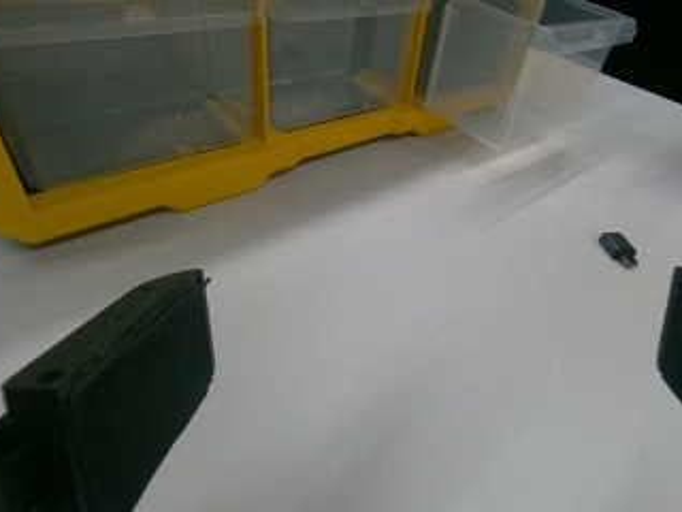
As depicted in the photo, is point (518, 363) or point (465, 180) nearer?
point (518, 363)

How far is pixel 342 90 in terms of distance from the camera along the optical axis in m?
0.302

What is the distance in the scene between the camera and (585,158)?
0.360 metres

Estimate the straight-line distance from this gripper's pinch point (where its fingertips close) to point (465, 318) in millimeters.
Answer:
116

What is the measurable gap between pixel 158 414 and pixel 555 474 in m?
0.150

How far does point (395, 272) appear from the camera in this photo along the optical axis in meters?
0.240

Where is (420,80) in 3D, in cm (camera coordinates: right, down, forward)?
(5.9, -12.8, 33.3)

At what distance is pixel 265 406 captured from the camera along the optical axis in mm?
178

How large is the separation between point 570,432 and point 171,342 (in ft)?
0.539

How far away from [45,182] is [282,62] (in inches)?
5.17

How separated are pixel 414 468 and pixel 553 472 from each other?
0.052 meters

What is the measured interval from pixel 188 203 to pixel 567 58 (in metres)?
0.251

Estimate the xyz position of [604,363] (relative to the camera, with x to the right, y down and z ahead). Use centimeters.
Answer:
(12.2, 5.0, 20.3)

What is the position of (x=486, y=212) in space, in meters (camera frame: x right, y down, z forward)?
(0.094, -0.028, 0.289)

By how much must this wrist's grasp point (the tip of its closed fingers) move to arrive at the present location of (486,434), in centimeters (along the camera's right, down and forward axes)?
(3.6, 6.1, 6.2)

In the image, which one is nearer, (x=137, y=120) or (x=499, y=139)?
(x=137, y=120)

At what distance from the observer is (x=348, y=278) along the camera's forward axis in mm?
233

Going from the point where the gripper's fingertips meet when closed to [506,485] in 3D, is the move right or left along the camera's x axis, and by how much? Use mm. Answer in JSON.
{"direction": "right", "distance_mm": 38}

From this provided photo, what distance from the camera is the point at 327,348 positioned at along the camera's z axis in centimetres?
20.0

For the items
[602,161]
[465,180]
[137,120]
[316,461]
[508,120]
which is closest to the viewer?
[316,461]

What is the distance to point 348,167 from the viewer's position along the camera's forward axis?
1.029 feet

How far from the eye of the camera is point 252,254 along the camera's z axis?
24.1cm

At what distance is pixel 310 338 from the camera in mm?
203

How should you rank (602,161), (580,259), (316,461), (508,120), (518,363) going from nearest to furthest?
(316,461) → (518,363) → (580,259) → (508,120) → (602,161)

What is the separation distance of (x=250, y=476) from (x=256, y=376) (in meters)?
0.039

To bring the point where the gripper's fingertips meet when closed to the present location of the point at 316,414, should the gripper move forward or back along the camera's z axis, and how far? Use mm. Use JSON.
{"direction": "forward", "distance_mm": 64}

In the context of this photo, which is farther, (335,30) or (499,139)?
(499,139)
